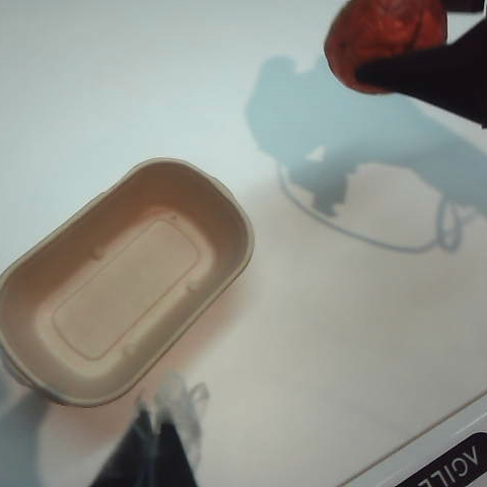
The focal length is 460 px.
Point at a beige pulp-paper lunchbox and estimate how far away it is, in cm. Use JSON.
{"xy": [7, 289], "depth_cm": 30.5}
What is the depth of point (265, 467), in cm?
33.8
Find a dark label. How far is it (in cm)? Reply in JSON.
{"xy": [463, 462], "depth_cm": 35.9}
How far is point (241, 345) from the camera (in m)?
0.36
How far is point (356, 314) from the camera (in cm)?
38.9
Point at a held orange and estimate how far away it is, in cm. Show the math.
Position in the image: (381, 42)
Edge pixels: (324, 47), (431, 47)
Size in pixels = 431 - 324 = 107 px
Real size ≈ 6.7 cm
Depth = focal length * real size / size in pixels = 460 * 6.7 / 107 = 28.8 cm
